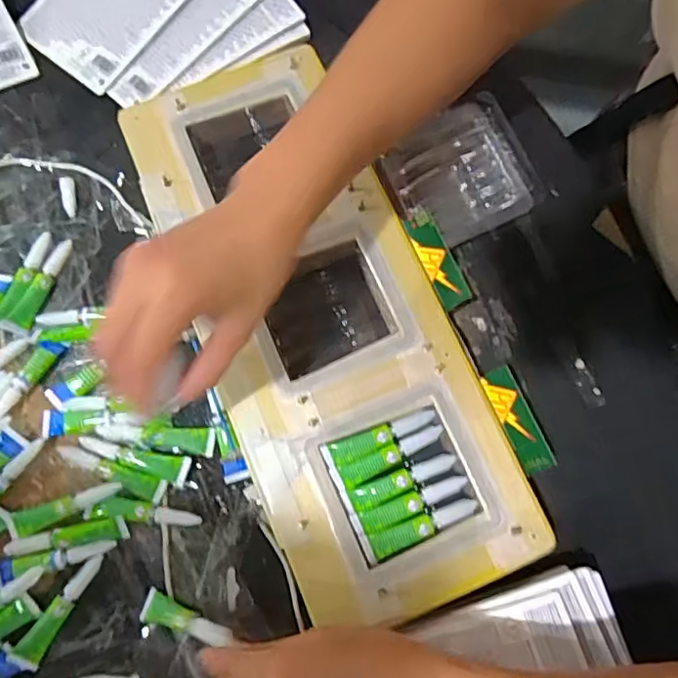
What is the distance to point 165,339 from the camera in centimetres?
27.1

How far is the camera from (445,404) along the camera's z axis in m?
0.404

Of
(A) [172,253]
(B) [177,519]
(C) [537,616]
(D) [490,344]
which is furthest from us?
(D) [490,344]

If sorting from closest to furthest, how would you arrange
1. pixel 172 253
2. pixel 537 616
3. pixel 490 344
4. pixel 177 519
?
pixel 172 253, pixel 537 616, pixel 177 519, pixel 490 344

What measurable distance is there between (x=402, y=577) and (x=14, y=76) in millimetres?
520

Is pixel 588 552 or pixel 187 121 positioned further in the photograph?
pixel 187 121

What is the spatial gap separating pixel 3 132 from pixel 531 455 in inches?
19.76

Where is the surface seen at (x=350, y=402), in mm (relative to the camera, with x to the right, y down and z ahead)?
(8, 44, 402)

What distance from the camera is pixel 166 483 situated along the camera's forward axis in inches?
16.33

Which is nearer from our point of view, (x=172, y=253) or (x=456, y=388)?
(x=172, y=253)

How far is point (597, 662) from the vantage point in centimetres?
35.3

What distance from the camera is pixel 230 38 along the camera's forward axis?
0.504 metres

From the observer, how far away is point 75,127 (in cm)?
49.0

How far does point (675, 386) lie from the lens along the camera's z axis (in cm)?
45.1

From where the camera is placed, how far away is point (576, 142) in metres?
0.570

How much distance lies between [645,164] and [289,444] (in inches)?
14.47

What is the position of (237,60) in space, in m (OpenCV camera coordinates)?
(-0.088, -0.242, 0.501)

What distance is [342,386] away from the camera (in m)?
0.406

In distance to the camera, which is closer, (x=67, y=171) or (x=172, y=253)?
(x=172, y=253)

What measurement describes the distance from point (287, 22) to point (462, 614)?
49.2cm

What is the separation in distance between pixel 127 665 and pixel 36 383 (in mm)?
208

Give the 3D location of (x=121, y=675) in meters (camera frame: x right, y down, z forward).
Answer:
(-0.146, 0.227, 0.389)

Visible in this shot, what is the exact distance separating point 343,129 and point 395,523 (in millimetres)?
250
